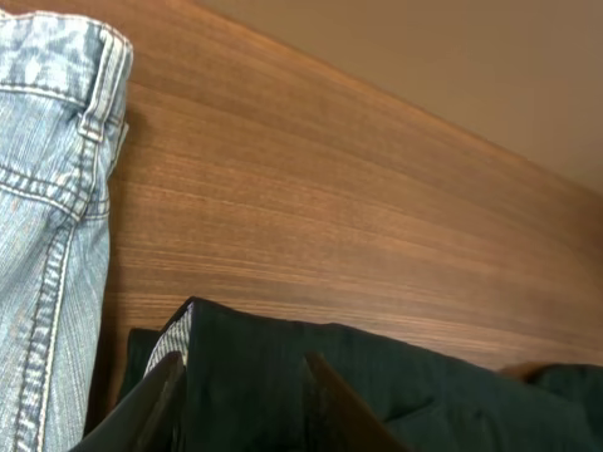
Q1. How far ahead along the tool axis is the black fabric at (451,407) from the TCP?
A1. About 0.120 metres

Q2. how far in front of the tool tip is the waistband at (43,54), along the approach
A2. About 0.115 metres

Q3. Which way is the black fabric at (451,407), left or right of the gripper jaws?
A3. Right

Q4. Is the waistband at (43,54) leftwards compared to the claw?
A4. Yes

